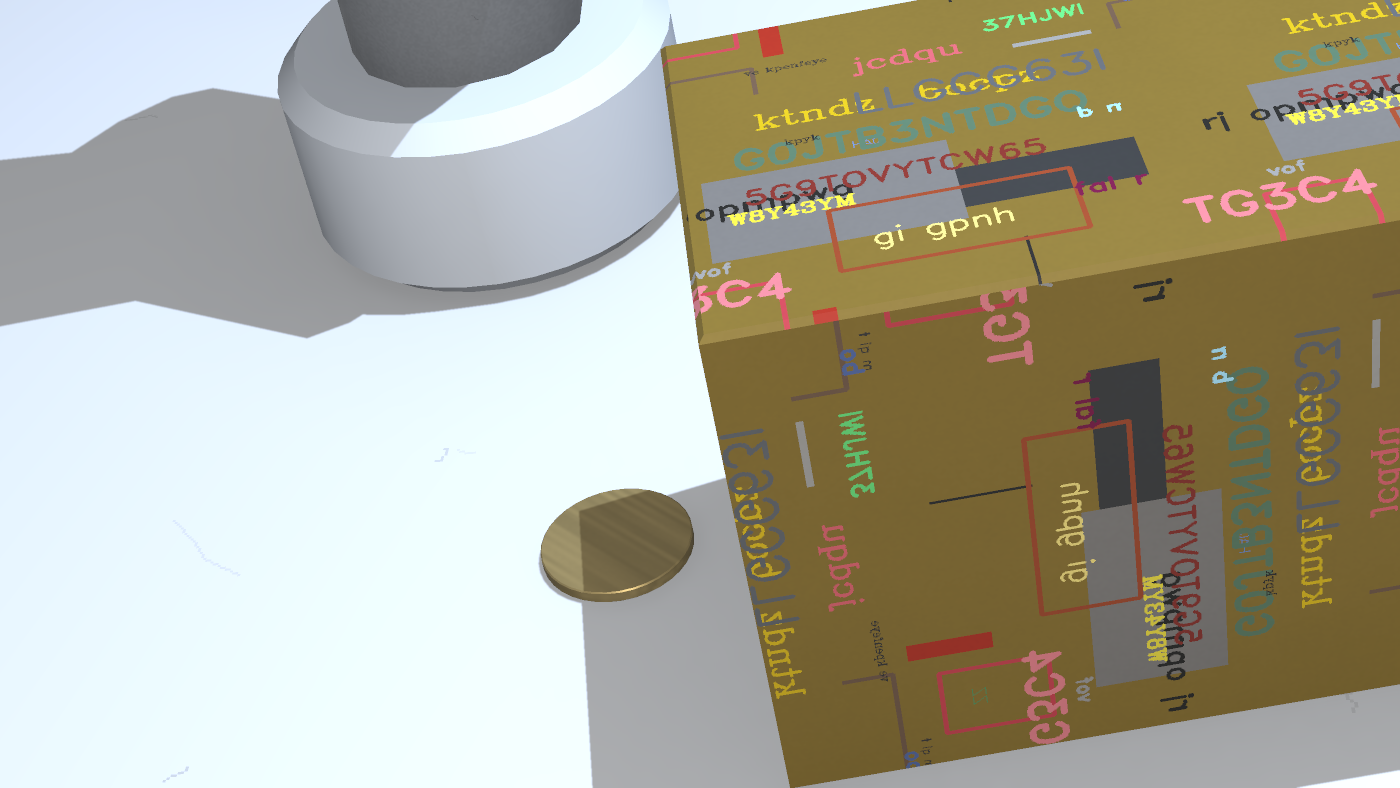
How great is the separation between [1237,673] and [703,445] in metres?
0.100

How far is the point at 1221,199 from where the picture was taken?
281 mm

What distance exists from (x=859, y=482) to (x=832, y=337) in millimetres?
22

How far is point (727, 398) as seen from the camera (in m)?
0.282

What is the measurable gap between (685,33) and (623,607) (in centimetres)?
16.2

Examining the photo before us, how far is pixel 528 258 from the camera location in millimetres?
416

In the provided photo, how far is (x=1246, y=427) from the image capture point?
0.954 feet

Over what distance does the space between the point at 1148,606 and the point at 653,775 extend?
71mm

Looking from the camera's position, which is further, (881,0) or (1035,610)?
(881,0)

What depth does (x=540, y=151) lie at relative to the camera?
1.327 feet

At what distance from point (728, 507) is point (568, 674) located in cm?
3.9

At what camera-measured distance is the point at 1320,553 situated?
30.4 centimetres

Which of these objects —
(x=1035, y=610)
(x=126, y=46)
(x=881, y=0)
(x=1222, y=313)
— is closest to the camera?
(x=1222, y=313)

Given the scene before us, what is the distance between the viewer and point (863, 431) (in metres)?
0.286

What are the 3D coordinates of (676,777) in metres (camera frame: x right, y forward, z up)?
(-0.003, 0.329, -0.052)

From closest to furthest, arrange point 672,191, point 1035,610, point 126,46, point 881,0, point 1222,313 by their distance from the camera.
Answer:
1. point 1222,313
2. point 1035,610
3. point 672,191
4. point 881,0
5. point 126,46

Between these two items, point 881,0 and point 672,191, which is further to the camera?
point 881,0

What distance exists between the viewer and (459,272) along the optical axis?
417mm

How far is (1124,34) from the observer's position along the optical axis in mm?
311

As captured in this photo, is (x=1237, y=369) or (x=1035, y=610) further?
(x=1035, y=610)

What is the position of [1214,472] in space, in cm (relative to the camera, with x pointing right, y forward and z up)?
(6.2, 29.5, -0.9)

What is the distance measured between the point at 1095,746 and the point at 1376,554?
0.045 metres

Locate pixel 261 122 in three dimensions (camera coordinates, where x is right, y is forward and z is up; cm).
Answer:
(-8.6, 48.2, 5.4)
